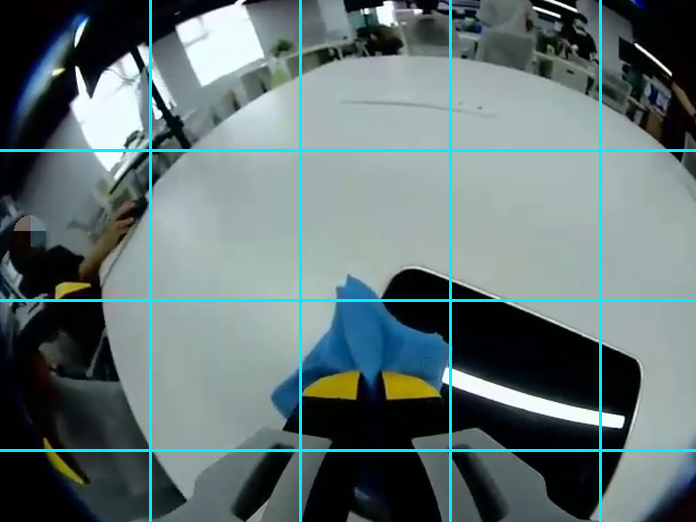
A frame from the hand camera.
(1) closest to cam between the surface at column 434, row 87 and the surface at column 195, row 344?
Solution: The surface at column 195, row 344, it seems.
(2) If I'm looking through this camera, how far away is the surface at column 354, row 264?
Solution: It's about 18cm away.
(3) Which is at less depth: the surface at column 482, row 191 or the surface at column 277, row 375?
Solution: The surface at column 277, row 375 is in front.
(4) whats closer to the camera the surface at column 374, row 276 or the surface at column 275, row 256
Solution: It's the surface at column 374, row 276.
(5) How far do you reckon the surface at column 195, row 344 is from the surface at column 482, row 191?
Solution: Somewhere around 30cm.
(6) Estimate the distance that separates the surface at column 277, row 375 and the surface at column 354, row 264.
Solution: Close to 10cm.
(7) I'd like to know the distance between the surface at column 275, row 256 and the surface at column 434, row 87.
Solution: My estimate is 45cm.
